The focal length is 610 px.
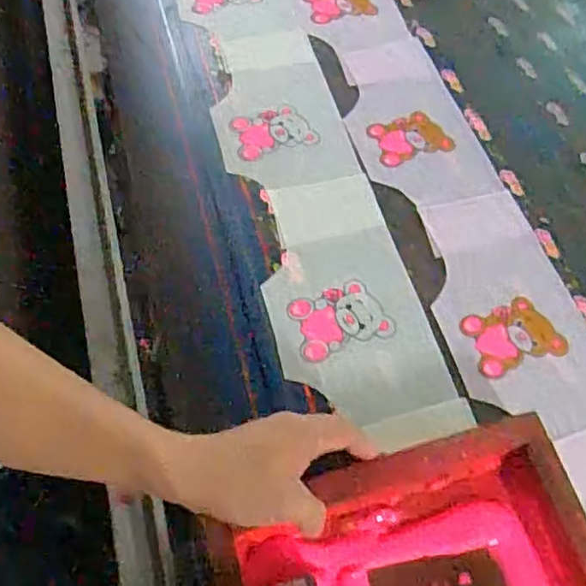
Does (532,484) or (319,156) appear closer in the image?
(532,484)

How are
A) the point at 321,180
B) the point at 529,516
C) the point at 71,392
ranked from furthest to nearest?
the point at 321,180 → the point at 529,516 → the point at 71,392

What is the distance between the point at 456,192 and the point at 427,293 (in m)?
0.12

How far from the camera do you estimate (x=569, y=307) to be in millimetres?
570

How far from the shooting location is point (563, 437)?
518mm

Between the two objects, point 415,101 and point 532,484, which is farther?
point 415,101

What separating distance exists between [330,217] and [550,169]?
25.0 centimetres

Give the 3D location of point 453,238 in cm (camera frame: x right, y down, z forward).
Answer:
(15.8, -5.5, 59.3)

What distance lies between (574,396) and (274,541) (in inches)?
10.94

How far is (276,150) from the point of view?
634mm

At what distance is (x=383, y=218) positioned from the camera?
60.6 cm

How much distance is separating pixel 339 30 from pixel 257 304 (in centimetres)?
38.0

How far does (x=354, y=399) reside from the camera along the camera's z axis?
529mm

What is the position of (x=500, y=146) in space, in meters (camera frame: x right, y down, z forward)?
(0.227, -0.161, 0.650)

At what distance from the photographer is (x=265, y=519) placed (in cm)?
42.1

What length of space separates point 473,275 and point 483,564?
242 mm

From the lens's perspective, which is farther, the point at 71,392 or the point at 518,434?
the point at 518,434

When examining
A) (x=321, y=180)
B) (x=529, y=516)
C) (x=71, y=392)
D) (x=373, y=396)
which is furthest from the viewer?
(x=321, y=180)

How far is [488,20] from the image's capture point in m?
0.74

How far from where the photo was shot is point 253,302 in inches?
22.33

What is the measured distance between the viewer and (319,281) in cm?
56.7

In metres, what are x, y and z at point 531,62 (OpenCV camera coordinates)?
(0.293, -0.283, 0.717)

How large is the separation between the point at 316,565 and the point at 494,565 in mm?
132
